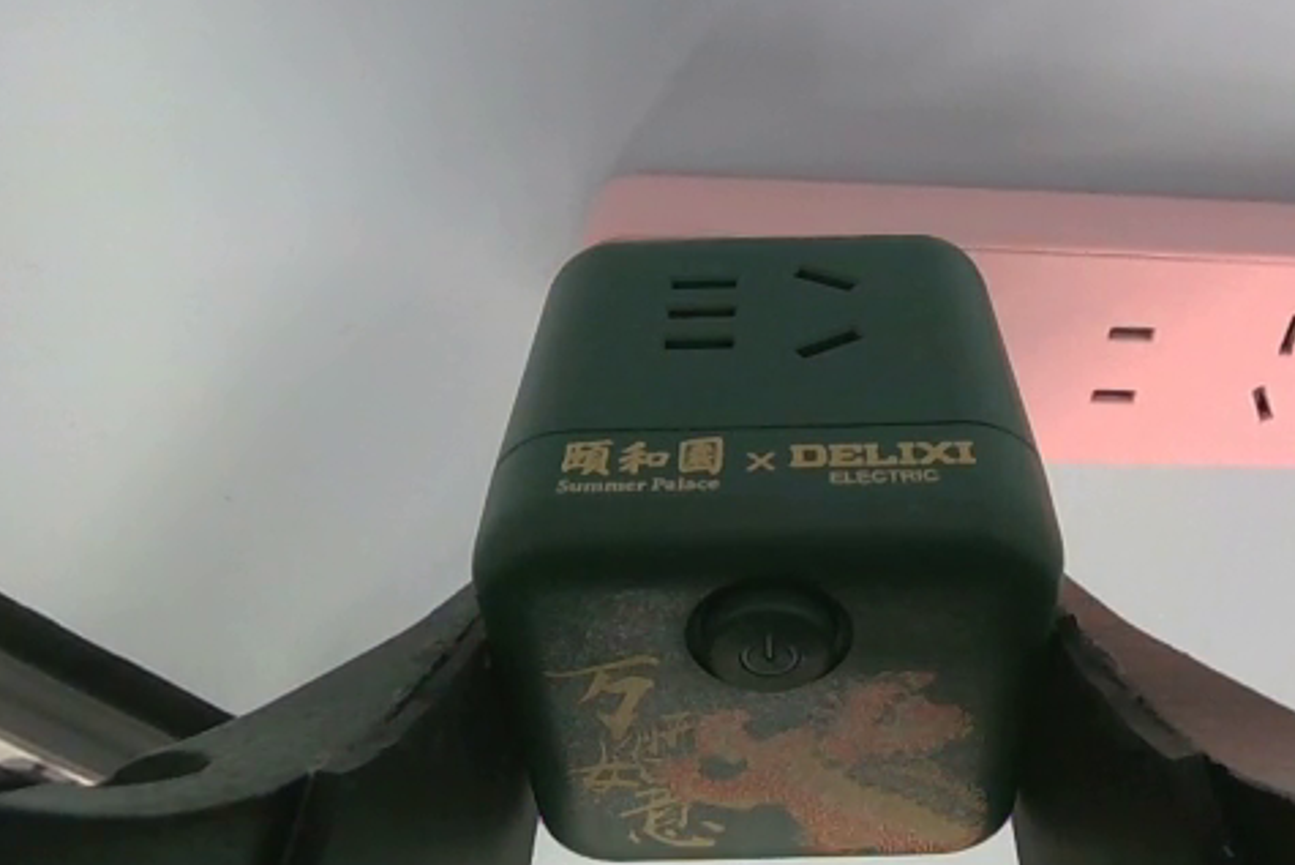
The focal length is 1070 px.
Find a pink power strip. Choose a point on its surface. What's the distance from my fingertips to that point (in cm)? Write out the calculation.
Where the fingertips would meet: at (776, 566), depth ≈ 14.9 cm
Pink power strip: at (1176, 328), depth ≈ 18.0 cm
Ahead = object depth - fingertip depth = 18.0 - 14.9 = 3.1 cm
Right of the fingertips ≈ 6.7 cm
Down from the fingertips ≈ -3.6 cm
Total distance = sqrt(ahead^2 + right^2 + down^2) = sqrt(3.1^2 + 6.7^2 + (-3.6)^2) = 8.2 cm
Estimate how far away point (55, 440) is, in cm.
20.8
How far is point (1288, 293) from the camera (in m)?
0.178
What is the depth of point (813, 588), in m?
0.098
